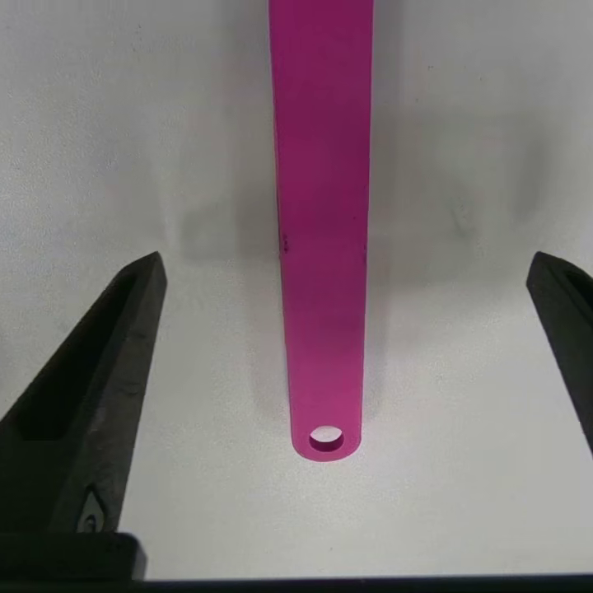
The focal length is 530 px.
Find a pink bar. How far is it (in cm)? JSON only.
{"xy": [318, 27], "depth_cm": 10.1}
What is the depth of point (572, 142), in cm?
12.3
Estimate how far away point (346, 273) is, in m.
0.126
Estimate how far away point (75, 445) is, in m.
0.075
